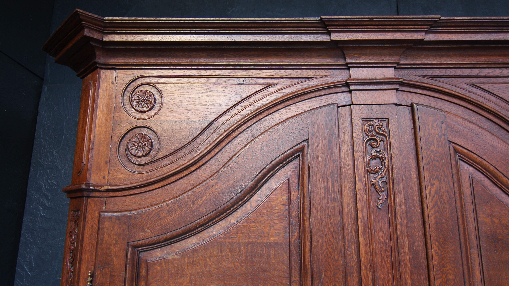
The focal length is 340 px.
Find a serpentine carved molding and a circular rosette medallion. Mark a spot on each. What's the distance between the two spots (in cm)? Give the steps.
Serpentine carved molding: at (210, 147), depth ≈ 94.3 cm
Circular rosette medallion: at (138, 146), depth ≈ 94.6 cm
Offset in the image plane ≈ 20.2 cm
Depth offset = 94.6 - 94.3 = 0.3 cm
Distance = √(offset in the image plane² + depth offset²) = √(20.2² + 0.3²) = 20.2 cm
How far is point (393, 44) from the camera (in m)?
0.959
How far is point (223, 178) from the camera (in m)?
0.936
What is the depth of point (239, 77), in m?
0.989
